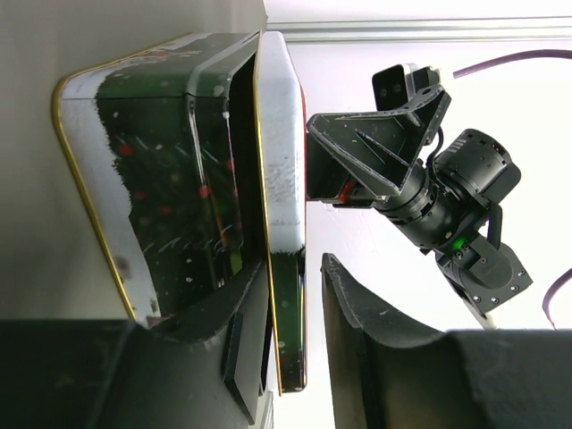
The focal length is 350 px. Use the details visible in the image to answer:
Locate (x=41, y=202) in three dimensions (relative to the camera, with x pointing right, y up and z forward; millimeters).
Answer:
(-74, 4, 102)

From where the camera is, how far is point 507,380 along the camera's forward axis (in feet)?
0.099

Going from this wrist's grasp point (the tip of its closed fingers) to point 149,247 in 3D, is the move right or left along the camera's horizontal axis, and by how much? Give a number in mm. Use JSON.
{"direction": "left", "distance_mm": 55}

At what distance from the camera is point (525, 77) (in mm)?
649

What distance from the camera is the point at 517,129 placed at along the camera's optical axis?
25.87 inches

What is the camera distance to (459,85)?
66.1 cm

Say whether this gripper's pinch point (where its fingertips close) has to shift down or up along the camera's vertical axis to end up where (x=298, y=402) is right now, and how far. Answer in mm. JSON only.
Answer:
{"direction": "down", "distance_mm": 376}

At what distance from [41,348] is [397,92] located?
0.357 meters

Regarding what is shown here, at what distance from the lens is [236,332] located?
2.90 inches

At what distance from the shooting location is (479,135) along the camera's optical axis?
1.103 feet

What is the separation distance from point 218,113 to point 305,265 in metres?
0.061

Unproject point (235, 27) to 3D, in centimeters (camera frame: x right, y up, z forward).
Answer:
(-5.8, 19.8, 36.6)

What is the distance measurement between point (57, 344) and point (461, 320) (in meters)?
0.779

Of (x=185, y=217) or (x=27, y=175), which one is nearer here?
(x=27, y=175)

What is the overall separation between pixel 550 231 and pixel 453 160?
0.480 m

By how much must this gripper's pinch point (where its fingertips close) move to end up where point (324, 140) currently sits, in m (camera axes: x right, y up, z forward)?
(0.022, 0.069, 0.084)

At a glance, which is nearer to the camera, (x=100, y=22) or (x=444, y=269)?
(x=100, y=22)

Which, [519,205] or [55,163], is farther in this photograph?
[519,205]

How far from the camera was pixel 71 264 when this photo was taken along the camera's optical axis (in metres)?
0.115

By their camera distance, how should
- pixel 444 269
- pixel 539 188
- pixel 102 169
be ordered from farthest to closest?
pixel 539 188, pixel 444 269, pixel 102 169

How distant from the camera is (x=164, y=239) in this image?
131mm

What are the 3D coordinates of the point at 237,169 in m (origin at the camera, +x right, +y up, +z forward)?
(-0.018, 0.015, 0.117)

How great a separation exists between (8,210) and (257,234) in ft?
0.251

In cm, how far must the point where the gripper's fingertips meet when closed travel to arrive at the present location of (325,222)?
54.9

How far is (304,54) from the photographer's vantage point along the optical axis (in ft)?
2.213

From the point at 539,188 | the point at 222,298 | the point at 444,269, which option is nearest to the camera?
the point at 222,298

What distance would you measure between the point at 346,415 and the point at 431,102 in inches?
10.00
